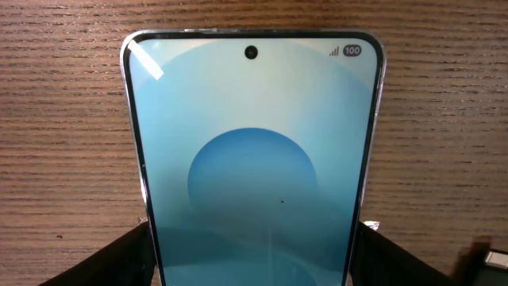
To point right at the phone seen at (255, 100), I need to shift 0 in right and 2 in up.
